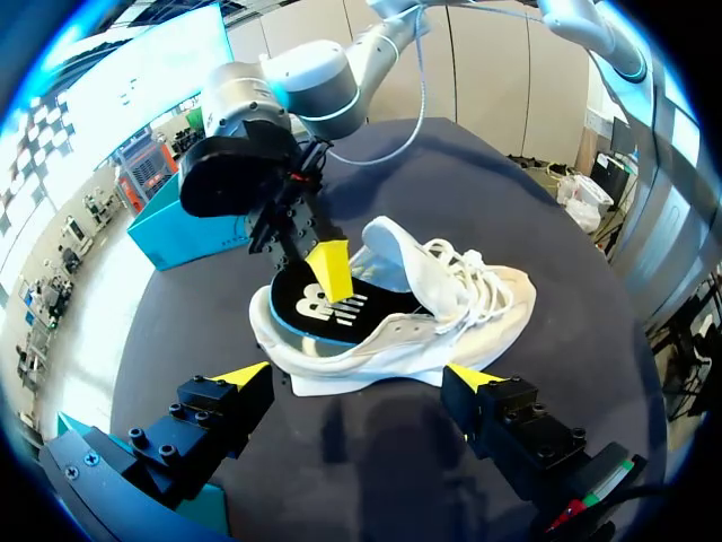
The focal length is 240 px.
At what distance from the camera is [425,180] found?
18.24 inches

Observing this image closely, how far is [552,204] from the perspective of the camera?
36.5cm

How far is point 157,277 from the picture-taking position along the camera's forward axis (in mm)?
422

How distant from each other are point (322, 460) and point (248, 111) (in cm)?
34.9

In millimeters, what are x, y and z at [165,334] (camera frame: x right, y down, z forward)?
(-342, 103, 311)

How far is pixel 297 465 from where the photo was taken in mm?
180

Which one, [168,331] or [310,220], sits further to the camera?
[168,331]

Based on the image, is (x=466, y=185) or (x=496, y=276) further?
(x=466, y=185)

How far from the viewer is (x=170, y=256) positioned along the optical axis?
1.336 feet

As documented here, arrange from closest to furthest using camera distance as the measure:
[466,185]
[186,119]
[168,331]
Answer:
[168,331] < [466,185] < [186,119]

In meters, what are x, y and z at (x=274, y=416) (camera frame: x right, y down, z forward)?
(-0.092, 0.153, 0.219)

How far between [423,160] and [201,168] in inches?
20.79

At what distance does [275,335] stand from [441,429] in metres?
0.177

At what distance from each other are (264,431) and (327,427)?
0.074 meters

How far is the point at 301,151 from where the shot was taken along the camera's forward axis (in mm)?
162

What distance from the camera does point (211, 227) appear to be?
14.78 inches

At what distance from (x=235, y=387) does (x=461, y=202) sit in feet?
1.445

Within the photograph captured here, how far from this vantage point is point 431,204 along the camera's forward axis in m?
0.405

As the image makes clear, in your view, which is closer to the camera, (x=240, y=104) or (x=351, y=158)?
(x=240, y=104)

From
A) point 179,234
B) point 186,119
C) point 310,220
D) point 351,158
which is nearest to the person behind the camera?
point 310,220

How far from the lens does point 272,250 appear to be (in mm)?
201

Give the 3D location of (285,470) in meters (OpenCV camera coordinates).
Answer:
(-0.075, 0.199, 0.177)

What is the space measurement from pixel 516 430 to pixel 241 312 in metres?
0.347
